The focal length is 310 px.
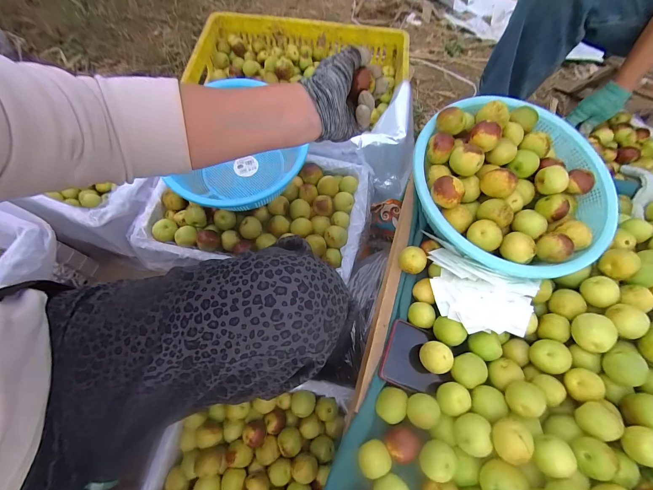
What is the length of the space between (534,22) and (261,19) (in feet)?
2.024

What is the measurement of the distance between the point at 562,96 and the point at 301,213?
107.3cm

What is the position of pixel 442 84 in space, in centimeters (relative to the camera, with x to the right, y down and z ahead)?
(41.7, -57.5, 111.3)

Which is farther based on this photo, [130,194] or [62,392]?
[130,194]

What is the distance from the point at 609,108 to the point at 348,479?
86.8 centimetres

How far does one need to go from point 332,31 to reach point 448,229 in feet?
2.150

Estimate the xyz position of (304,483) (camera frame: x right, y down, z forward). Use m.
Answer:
(-0.032, 0.342, 0.447)

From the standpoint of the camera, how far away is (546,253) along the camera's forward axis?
377 millimetres

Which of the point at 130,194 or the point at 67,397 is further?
the point at 130,194

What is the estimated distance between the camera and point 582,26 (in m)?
0.575

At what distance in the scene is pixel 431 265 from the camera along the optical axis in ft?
1.405

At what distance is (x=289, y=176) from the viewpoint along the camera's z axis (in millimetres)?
532

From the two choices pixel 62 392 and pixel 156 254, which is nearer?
pixel 62 392

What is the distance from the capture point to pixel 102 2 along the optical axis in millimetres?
1097

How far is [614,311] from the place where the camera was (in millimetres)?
356

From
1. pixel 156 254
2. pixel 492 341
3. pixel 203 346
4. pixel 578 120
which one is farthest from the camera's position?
pixel 578 120

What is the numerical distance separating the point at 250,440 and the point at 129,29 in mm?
1337

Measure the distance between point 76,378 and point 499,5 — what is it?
204.8cm

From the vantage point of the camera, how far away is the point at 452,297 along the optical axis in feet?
1.264

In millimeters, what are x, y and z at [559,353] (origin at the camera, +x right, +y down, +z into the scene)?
(259, 121, 347)

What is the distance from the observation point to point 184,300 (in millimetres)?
312

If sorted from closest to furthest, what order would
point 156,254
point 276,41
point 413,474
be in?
point 413,474 < point 156,254 < point 276,41

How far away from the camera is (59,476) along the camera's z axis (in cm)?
32.8
